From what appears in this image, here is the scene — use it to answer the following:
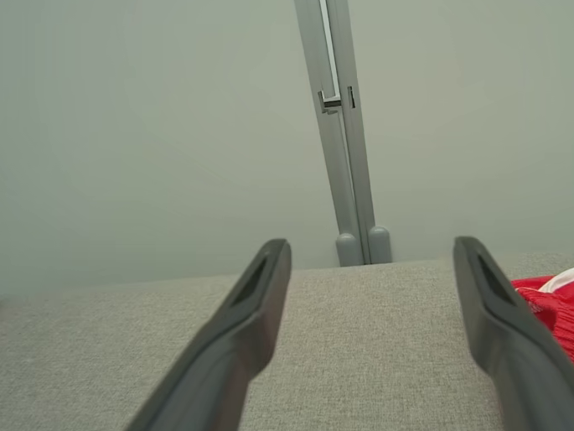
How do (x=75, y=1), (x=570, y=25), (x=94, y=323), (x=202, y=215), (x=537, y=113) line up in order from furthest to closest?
(x=202, y=215) > (x=75, y=1) > (x=537, y=113) > (x=570, y=25) > (x=94, y=323)

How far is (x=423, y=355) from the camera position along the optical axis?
289 mm

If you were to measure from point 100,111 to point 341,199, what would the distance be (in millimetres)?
410

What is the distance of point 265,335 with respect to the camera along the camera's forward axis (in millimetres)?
89

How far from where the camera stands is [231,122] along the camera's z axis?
673 millimetres

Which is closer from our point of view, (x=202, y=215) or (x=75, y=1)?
(x=75, y=1)

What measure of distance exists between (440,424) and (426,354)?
0.189 feet

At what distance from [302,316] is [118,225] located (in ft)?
1.79

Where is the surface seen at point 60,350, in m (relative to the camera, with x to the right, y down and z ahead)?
(-0.198, 0.120, 0.397)

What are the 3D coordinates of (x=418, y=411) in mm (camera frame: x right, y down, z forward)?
(83, 124, 250)

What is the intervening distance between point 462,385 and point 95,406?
0.863ft

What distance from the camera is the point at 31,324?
454 millimetres

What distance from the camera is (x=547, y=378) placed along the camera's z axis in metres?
0.06

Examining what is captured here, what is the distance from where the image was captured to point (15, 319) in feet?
1.55

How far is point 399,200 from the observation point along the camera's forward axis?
68.4 cm

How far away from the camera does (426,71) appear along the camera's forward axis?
1.911 ft

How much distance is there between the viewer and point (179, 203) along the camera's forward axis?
75.8cm

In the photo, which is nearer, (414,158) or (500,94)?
(500,94)

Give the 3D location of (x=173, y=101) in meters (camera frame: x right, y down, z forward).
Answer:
(-0.173, -0.176, 0.676)

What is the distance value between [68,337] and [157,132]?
1.245 feet

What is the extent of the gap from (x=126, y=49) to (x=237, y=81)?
0.553ft

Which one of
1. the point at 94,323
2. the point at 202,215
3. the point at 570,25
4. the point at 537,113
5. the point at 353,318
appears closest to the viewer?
the point at 353,318

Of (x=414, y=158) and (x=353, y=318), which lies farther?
(x=414, y=158)
